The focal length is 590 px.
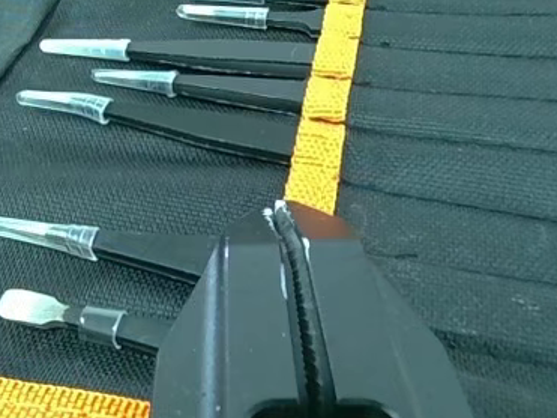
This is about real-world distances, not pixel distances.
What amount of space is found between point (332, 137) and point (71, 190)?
60 mm

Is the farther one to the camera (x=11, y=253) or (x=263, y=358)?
(x=11, y=253)

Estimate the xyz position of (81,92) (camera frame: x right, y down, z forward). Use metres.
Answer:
(-0.053, -0.031, 0.153)

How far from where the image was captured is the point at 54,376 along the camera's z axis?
0.10 meters

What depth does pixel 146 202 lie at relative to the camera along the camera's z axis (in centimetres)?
12.6

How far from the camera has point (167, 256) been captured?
11.4cm

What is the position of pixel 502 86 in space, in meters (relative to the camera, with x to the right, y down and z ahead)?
(0.052, -0.029, 0.143)

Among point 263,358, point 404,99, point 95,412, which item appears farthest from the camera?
point 404,99

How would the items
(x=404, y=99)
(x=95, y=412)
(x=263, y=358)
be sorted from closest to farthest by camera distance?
(x=263, y=358)
(x=95, y=412)
(x=404, y=99)

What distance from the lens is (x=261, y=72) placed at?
153 mm

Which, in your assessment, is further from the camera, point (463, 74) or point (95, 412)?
point (463, 74)

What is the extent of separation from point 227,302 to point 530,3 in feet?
0.46

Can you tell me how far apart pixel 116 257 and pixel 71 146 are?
4.1 cm

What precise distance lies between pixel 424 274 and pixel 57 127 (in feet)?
0.31

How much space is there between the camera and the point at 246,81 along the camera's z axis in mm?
148

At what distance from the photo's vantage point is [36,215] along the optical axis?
0.12 metres

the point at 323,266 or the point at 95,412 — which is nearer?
the point at 323,266

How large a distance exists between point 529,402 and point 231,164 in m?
0.07

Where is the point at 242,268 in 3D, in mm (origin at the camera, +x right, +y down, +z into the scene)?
(-5, 7, 73)

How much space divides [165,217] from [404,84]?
0.218ft

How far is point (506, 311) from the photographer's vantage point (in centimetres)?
10.8

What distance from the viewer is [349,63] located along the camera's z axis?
0.15 meters

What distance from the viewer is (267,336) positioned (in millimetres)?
64
